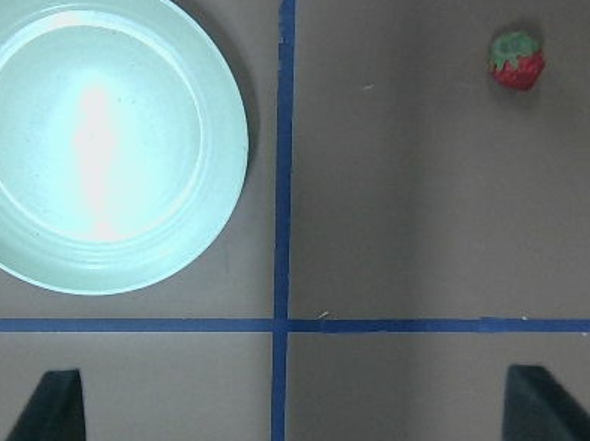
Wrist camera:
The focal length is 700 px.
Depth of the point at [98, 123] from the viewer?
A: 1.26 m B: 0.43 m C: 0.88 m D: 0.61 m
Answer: B
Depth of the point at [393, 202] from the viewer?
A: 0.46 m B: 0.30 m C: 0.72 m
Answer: A
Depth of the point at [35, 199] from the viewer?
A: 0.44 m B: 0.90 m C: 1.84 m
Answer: A
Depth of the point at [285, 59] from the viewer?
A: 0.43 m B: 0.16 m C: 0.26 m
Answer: A
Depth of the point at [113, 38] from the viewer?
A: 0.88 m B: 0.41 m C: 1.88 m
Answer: B
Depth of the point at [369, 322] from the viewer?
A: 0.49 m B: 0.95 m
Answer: A
